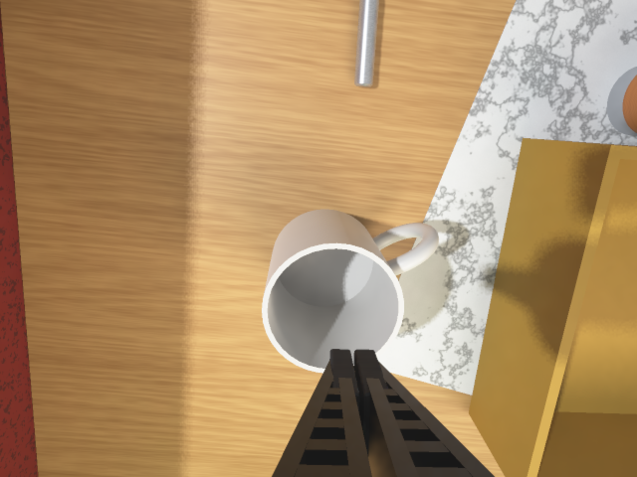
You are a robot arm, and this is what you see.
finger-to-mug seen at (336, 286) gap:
187 millimeters.
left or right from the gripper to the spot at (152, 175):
Left.
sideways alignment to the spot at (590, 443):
Right: 200 millimeters.
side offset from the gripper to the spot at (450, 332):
Right: 94 millimeters.
